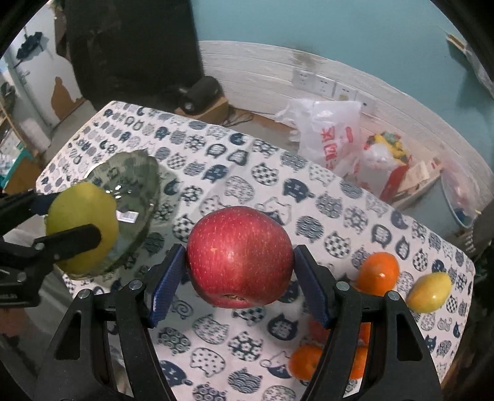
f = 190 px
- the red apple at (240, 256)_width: 6.2 centimeters
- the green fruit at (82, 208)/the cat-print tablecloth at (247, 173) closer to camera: The green fruit
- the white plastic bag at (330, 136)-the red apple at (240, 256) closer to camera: The red apple
